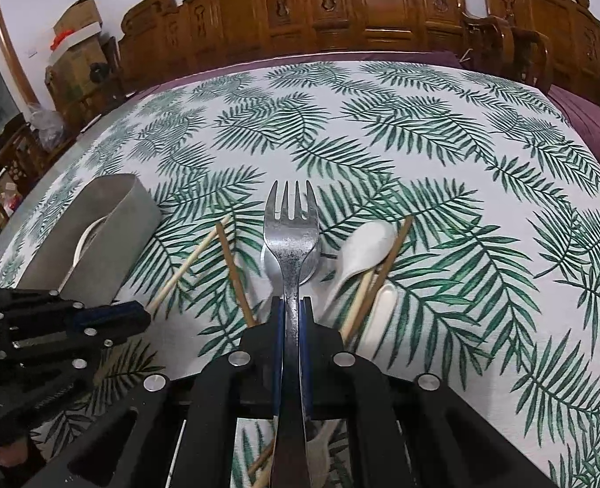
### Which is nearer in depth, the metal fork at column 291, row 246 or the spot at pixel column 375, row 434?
Going with the spot at pixel column 375, row 434.

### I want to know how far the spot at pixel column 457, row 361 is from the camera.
I'd estimate 0.132 meters.

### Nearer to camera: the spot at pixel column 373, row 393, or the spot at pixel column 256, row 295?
The spot at pixel column 373, row 393 is the nearer one.

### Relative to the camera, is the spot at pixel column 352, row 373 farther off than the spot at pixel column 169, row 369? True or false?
False

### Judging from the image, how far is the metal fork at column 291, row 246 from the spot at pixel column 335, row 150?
Best guess: 0.177 meters.

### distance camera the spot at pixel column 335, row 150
I'd say 0.278 meters.

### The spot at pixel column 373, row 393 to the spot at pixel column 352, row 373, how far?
0.010 meters

